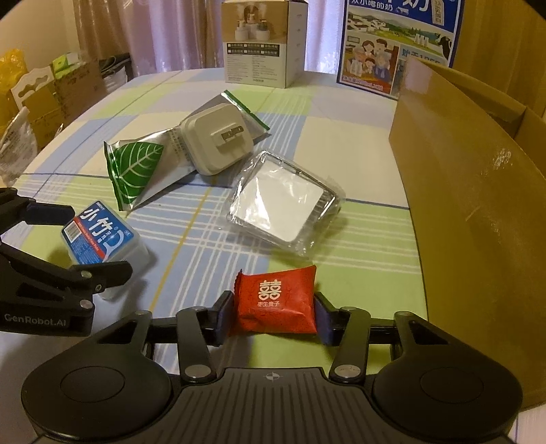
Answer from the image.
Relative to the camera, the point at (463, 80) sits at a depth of 202 millimeters.
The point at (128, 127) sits 342 millimeters from the camera.
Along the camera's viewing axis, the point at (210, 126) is 217 millimeters out.
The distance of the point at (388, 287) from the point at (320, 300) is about 82 millimeters.
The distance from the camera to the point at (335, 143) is 296 millimeters.
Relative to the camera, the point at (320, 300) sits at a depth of 122 millimeters.
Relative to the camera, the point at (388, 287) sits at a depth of 175 millimeters.
